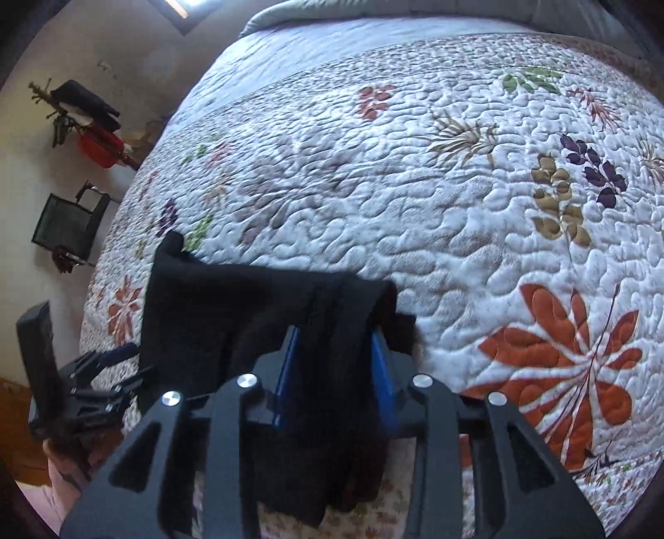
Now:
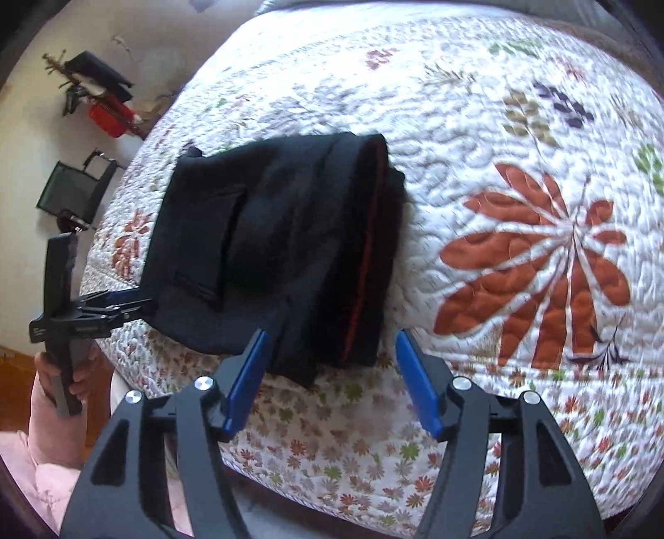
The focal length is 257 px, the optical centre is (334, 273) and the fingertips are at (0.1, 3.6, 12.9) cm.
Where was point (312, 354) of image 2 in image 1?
[318, 502]
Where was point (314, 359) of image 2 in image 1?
[320, 508]
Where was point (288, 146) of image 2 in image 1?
[277, 286]
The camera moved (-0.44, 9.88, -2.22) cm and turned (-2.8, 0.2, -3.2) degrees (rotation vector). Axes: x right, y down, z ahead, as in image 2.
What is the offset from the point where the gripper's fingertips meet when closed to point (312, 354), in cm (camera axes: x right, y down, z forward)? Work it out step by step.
In image 1: (318, 502)
Lens distortion: too large to triangulate
Estimated depth ≈ 14.6 cm
Right of the camera ≈ -1.3 cm
Down from the camera ≈ 4.8 cm
Offset = (right, down, depth) - fingertips = (-1.3, 4.8, 14.6) - (0.1, 3.6, 12.9) = (-1.4, 1.2, 1.7) cm
Between the fingers? maybe
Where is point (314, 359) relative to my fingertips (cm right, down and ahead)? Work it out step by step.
In image 1: (320, 508)
Lens distortion: too large to triangulate
Estimated depth ≈ 14.8 cm
Right of the camera ≈ -1.2 cm
Down from the camera ≈ 5.2 cm
Offset = (right, down, depth) - fingertips = (-1.2, 5.2, 14.8) - (0.1, 3.6, 12.9) = (-1.3, 1.6, 1.9) cm
Between the fingers? no
